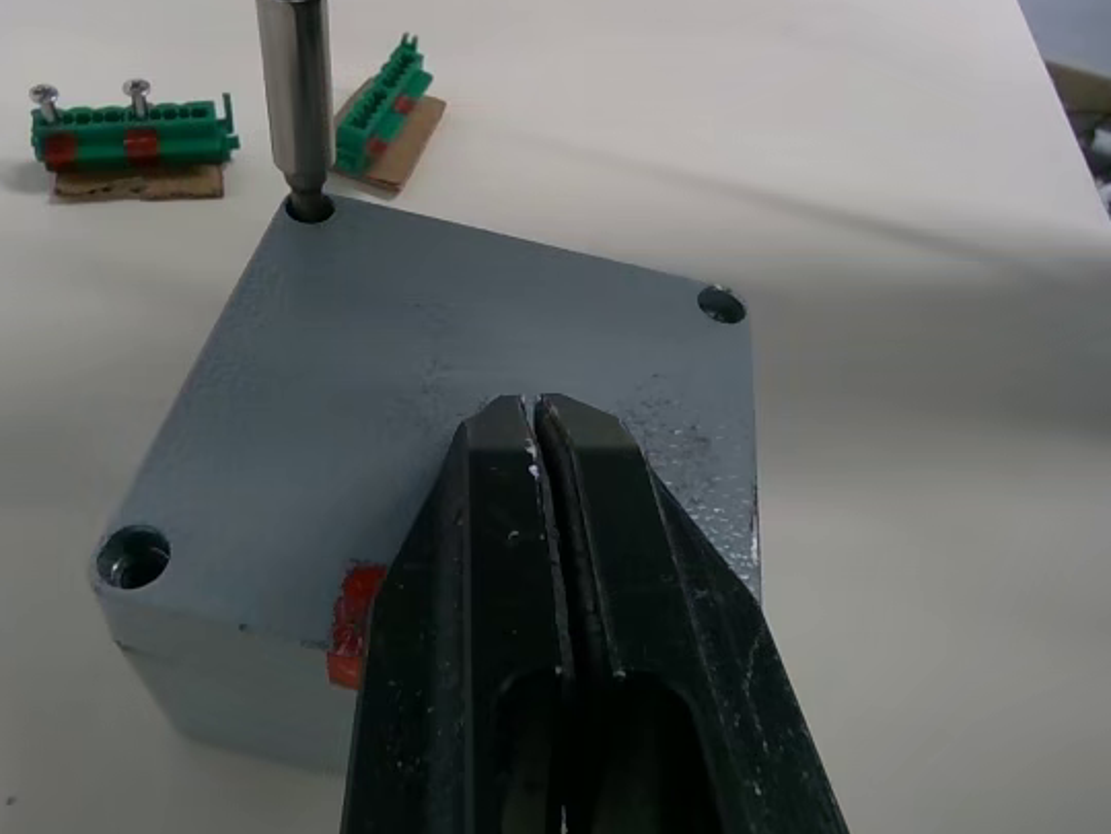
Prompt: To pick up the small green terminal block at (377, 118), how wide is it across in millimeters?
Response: roughly 12 mm

